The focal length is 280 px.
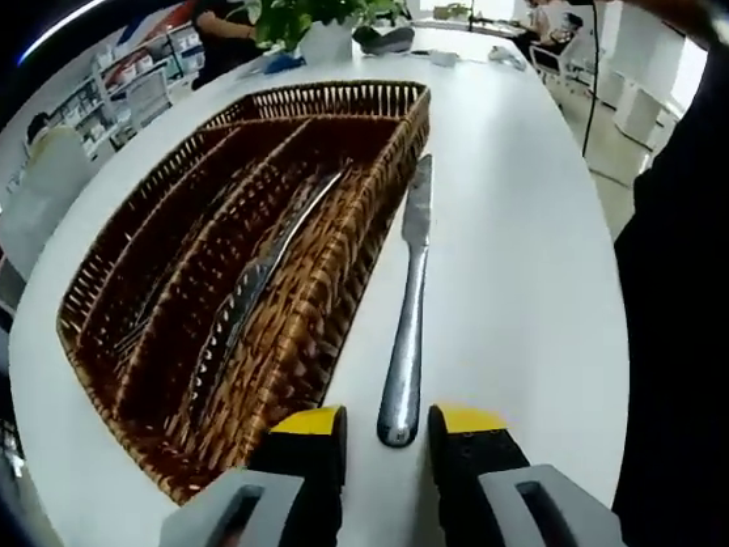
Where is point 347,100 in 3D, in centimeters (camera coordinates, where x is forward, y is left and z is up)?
(27.0, 2.2, 19.7)

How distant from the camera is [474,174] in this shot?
0.212 meters

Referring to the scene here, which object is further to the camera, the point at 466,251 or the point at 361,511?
the point at 466,251

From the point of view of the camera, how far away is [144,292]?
0.553 feet

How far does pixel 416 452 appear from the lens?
0.106 metres

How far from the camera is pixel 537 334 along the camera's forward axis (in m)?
0.130

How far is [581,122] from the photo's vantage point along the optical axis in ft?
6.002

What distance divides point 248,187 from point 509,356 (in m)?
0.185

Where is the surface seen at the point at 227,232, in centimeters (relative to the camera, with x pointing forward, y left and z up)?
(15.5, 8.5, 2.6)

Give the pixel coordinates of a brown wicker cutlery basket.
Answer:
(360, 250)

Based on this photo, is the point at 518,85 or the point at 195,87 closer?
the point at 518,85

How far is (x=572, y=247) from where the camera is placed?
16.0 centimetres

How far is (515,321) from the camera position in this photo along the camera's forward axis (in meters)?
0.136

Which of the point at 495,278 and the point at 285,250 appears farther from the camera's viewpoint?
the point at 285,250

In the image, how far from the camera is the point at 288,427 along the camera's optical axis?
0.085 m

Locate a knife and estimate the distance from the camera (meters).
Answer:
[267, 263], 0.172 meters

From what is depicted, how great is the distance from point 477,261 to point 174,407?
20.7cm

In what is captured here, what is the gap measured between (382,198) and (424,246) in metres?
0.041

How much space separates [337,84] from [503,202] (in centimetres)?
22.1
